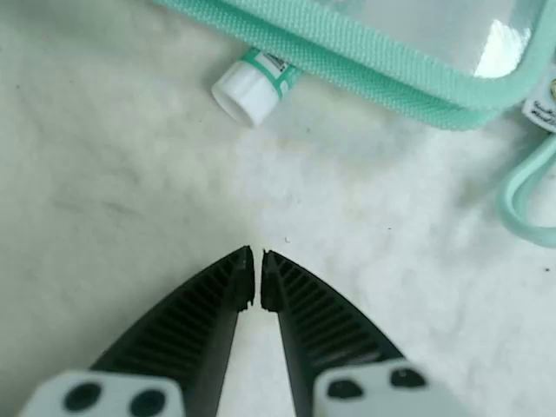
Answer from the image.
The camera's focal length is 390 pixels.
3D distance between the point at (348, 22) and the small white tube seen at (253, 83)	36 millimeters
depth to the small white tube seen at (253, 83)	129 millimeters
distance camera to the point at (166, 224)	143 millimeters
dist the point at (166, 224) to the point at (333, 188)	63 millimeters
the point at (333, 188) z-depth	149 millimeters
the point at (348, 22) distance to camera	108 millimeters
